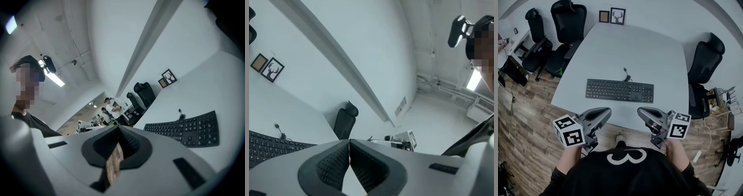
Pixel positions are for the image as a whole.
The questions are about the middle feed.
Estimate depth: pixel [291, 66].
24.3 inches
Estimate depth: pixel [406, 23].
57.6 inches
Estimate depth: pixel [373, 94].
57.4 inches
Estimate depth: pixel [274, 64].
19.5 inches
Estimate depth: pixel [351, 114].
49.8 inches
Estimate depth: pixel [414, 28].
59.2 inches
